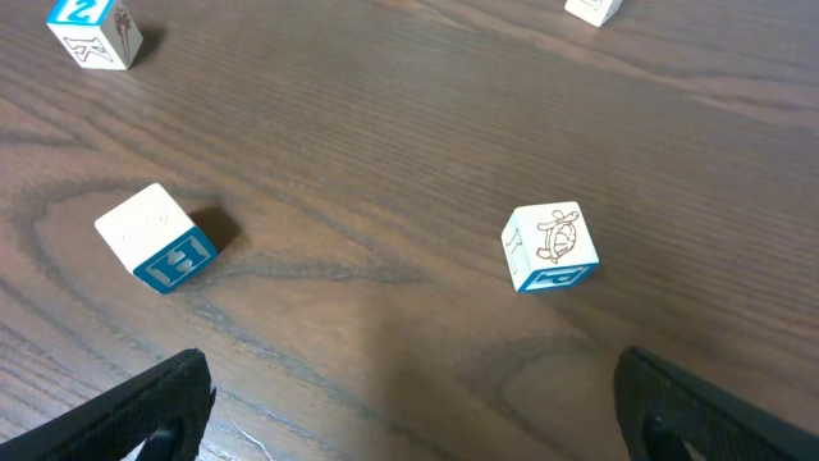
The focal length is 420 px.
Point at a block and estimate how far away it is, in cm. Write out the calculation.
Pixel: (160, 245)
Opposite edges: (127, 200), (186, 279)
Apparent span = sqrt((186 - 127)**2 + (279 - 200)**2) = 99 px
True span ~ 4.1 cm
Depth = focal length * true span / apparent span = 420 * 4.1 / 99 = 17.4 cm
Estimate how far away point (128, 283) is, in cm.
19.0
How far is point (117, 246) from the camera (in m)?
0.165
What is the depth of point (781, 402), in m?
0.177
